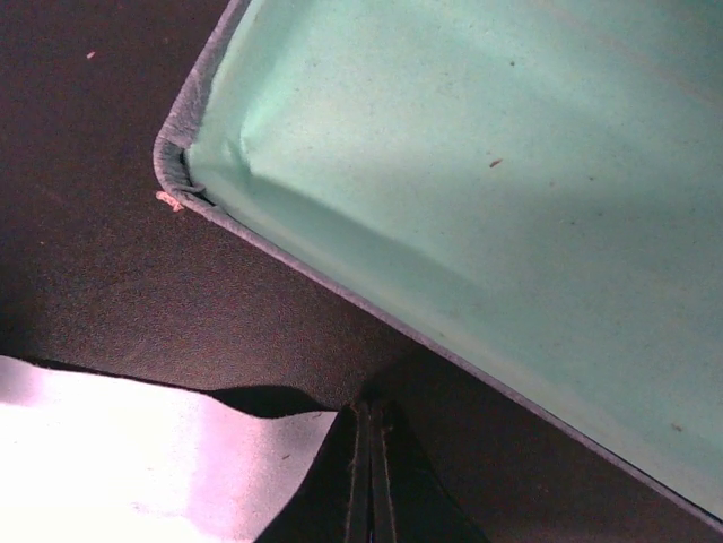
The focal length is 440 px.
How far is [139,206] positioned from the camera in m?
0.099

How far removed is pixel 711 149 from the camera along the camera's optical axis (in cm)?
8.7

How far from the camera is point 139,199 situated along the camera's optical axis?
9.9 cm

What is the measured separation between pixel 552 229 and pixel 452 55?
41 millimetres

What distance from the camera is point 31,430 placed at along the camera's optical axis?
10.5cm

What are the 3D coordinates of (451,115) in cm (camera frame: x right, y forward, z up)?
(1.9, 9.1, 3.2)

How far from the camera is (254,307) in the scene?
0.098m

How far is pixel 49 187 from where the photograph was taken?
0.331ft

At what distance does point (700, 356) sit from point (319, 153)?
8.9cm

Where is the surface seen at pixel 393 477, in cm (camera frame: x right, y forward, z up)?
(0.5, 6.2, -2.9)

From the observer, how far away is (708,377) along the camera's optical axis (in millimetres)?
90

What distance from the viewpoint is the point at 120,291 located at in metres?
0.101

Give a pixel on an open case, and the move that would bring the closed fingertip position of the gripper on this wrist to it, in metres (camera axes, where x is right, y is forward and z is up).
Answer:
(508, 204), offset (0.029, -0.005, 0.047)

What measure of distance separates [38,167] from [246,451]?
0.265 ft

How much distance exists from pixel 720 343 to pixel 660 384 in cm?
1.4
